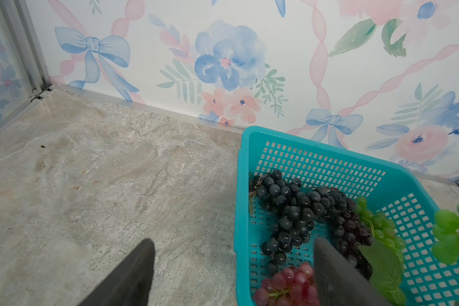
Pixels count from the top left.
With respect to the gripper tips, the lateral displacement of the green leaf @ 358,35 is 24.0 centimeters right.
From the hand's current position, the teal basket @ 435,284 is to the right.
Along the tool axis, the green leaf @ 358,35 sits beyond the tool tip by 37.5 centimeters.
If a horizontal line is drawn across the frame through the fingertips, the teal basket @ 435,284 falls below it.
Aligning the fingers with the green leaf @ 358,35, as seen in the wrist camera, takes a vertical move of 5.6 centimeters up.
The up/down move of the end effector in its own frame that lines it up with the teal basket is 25.2 centimeters down.
